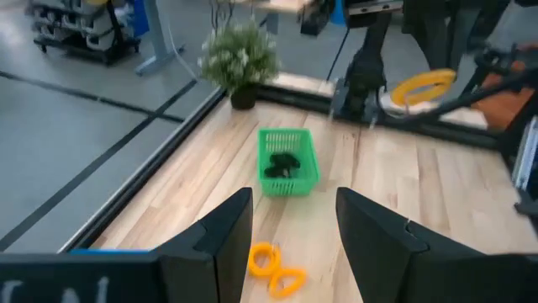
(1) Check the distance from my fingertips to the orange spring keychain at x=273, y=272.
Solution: 0.341 metres
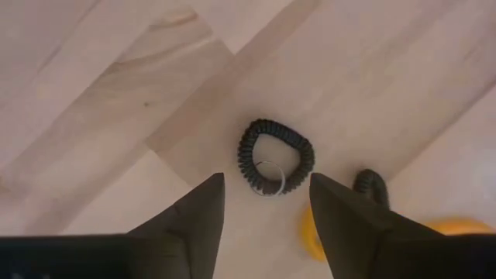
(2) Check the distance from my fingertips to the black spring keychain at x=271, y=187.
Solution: 0.059 metres
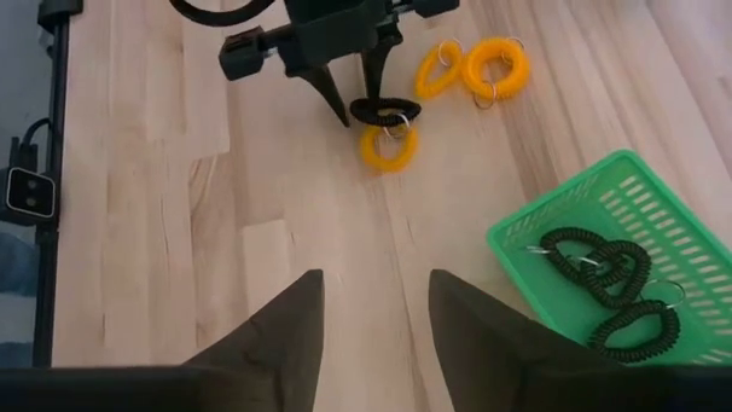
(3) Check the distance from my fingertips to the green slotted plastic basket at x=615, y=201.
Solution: 0.264 metres
